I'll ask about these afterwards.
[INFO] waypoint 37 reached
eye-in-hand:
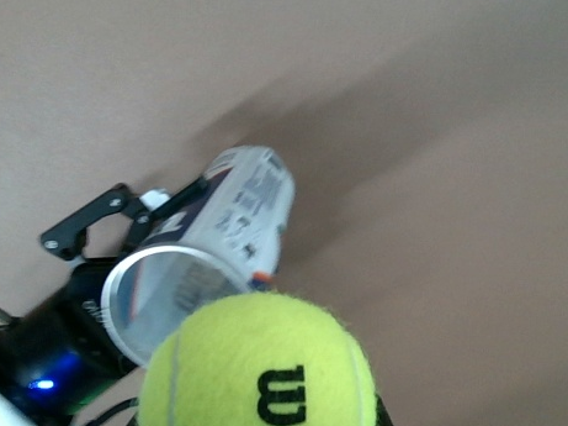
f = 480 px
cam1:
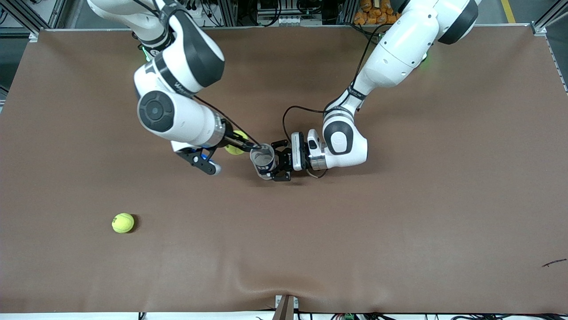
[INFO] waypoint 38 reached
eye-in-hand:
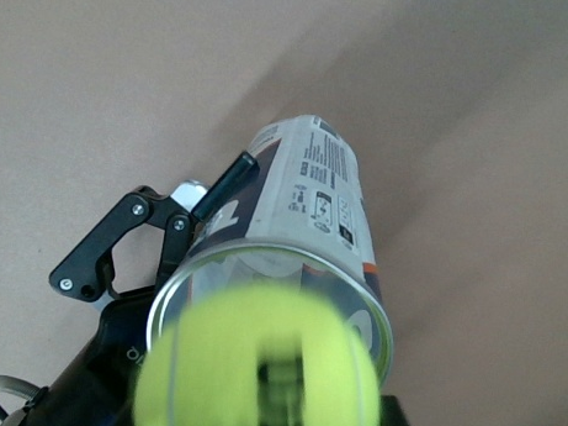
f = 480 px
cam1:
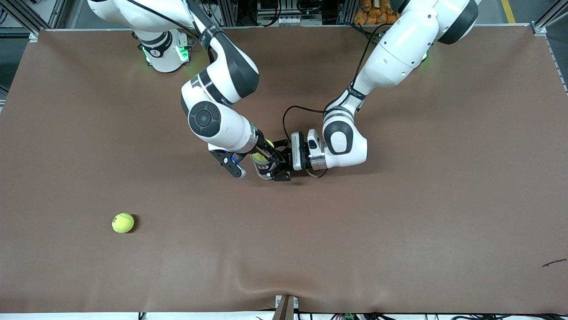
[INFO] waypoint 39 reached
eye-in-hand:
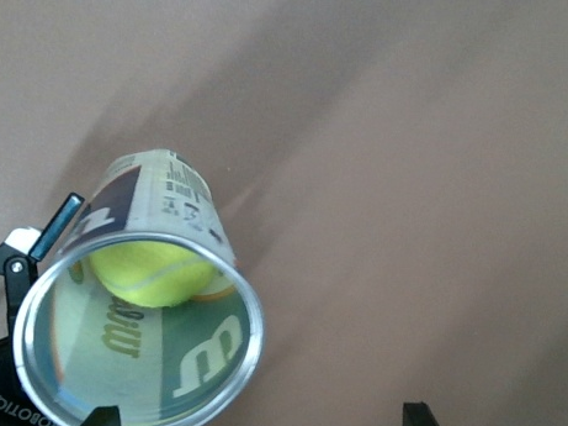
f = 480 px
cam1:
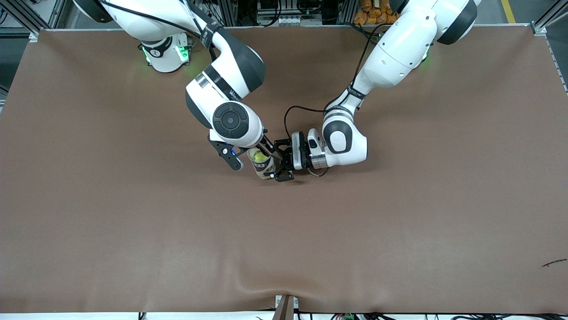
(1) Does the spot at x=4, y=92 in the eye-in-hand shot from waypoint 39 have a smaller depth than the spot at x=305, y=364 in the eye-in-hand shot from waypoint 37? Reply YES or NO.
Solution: NO
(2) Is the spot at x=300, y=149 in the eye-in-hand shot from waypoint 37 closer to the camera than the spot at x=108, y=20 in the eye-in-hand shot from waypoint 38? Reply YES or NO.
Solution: NO
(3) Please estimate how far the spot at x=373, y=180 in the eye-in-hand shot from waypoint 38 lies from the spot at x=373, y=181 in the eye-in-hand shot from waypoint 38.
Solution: 0.001 meters
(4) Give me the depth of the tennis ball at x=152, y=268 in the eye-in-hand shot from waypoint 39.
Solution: 0.208 meters
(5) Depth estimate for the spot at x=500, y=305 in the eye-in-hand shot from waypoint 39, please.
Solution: 0.446 meters
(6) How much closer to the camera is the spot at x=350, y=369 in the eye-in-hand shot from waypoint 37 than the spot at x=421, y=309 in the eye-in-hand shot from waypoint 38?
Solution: 0.251 meters
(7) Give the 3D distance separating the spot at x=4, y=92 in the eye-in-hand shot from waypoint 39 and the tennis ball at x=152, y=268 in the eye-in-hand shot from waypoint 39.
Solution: 0.183 meters
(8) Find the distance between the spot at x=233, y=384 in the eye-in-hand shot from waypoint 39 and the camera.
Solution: 0.179 meters
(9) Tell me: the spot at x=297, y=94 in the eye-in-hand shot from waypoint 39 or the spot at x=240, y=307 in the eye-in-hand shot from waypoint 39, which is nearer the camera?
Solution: the spot at x=240, y=307 in the eye-in-hand shot from waypoint 39
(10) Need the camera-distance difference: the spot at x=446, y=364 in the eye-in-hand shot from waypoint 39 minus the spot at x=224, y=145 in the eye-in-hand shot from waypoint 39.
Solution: 0.108 meters
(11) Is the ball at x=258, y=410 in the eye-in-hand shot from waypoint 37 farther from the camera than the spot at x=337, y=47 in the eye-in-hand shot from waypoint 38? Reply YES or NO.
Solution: NO
